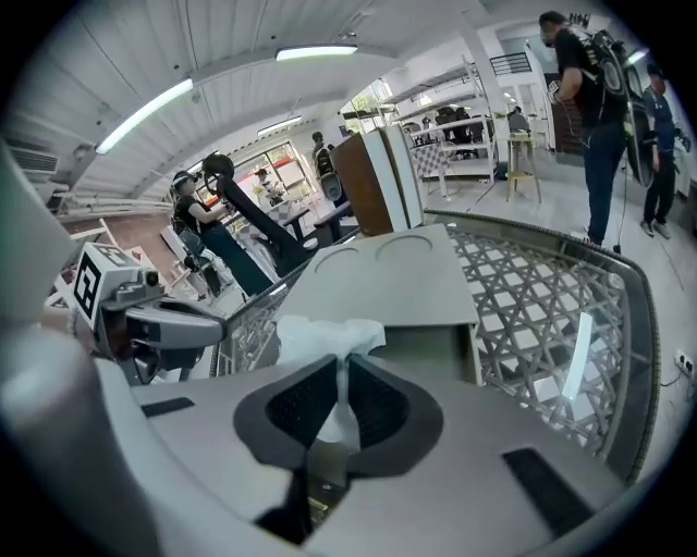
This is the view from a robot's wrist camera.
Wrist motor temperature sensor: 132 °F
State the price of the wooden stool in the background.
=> Can't tell from the photo.
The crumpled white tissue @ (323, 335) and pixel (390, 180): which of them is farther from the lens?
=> pixel (390, 180)
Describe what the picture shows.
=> A fisheye view from a gripper shows its dark-tipped jaws pinching a white tissue by a grey box on a lattice-patterned table, with another gripper to the left and several people in a bright workshop behind.
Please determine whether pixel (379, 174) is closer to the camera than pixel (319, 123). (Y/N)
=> Y
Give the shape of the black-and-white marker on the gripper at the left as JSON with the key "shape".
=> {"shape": "square"}
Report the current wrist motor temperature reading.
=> The wrist motor temperature reads 132 °F.
